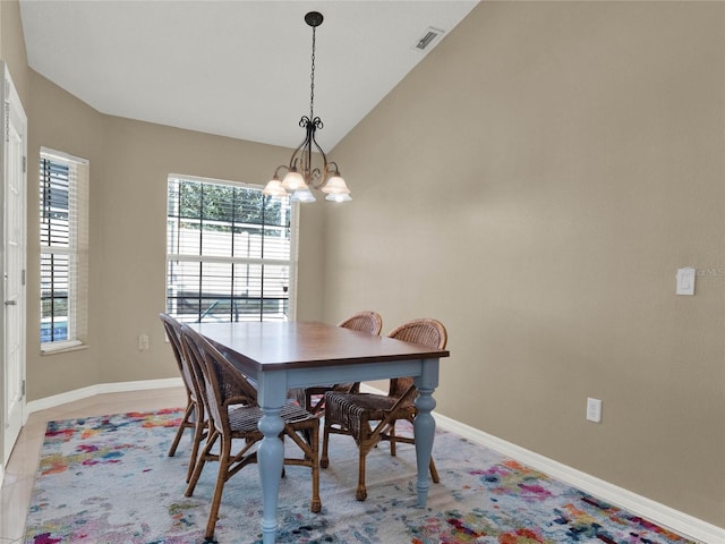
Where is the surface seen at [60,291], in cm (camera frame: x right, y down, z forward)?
(-253, 17, 378)

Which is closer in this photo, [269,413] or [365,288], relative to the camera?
[269,413]

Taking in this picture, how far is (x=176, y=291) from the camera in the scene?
4.43 meters

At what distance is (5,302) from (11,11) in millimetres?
1667

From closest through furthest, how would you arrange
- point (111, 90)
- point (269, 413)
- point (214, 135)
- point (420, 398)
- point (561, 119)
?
point (269, 413)
point (420, 398)
point (561, 119)
point (111, 90)
point (214, 135)

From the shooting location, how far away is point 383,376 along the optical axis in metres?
2.10

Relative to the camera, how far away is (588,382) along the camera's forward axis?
7.95 feet

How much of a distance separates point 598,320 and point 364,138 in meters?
2.90

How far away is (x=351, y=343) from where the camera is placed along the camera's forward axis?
7.78 feet

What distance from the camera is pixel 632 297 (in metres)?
2.23

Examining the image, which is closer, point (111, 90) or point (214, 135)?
point (111, 90)

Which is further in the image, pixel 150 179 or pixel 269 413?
pixel 150 179

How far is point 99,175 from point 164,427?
230 centimetres

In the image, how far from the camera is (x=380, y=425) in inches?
89.6

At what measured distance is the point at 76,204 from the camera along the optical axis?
3.86 m

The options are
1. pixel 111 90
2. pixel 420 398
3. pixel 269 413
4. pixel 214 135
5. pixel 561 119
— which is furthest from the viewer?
pixel 214 135

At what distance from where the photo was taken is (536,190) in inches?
109

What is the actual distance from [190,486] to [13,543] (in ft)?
2.25

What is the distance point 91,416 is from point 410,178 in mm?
3114

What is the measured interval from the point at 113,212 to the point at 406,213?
8.55 feet

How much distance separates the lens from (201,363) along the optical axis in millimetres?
1956

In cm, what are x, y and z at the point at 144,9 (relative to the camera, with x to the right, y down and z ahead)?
(-142, -171, 294)

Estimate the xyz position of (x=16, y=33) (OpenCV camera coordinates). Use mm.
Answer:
(-2123, -1462, 2771)
